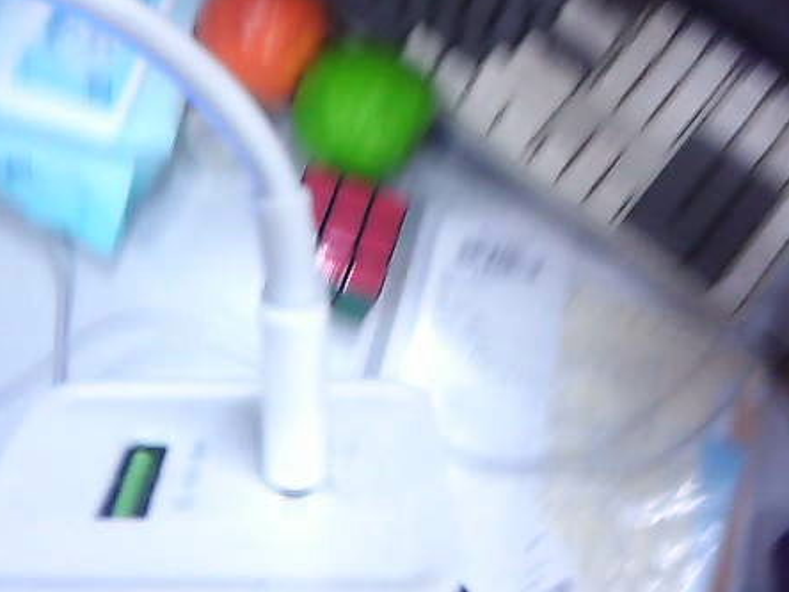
The physical width of the green fruit at x=365, y=109 comes out to 6.9 cm.
The green fruit at x=365, y=109 sits 42.1 cm from the camera.
